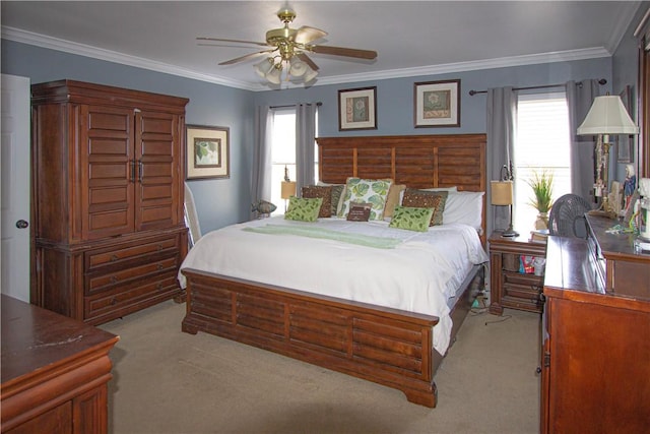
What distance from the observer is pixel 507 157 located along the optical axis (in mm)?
4625

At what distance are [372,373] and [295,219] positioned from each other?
2.12 meters

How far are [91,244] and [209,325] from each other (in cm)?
121

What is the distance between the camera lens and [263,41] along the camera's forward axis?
4.04 metres

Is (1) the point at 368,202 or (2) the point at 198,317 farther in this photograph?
(1) the point at 368,202

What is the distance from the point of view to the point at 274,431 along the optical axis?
244cm

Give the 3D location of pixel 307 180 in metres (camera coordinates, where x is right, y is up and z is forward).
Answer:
(-0.23, 0.47, 5.82)

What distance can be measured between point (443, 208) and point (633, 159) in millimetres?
1701

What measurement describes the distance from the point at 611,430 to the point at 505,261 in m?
2.66

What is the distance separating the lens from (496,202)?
14.3ft

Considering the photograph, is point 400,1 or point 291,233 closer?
point 400,1

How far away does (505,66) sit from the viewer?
184 inches

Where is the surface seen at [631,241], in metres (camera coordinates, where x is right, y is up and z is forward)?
(1.28, -0.10, 1.88)

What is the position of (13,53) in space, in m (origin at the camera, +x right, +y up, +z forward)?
(-2.60, 1.37, 3.76)

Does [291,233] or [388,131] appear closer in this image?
[291,233]

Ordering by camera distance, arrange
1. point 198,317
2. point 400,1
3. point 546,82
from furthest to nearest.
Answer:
point 546,82, point 198,317, point 400,1

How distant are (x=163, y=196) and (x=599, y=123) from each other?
3659 millimetres

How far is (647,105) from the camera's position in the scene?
265 cm

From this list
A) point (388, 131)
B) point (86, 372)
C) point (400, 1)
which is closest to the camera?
point (86, 372)

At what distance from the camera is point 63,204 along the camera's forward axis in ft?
12.0

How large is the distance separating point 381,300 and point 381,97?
10.5ft

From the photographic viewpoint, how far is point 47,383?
96 centimetres

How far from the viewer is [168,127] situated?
14.4 feet
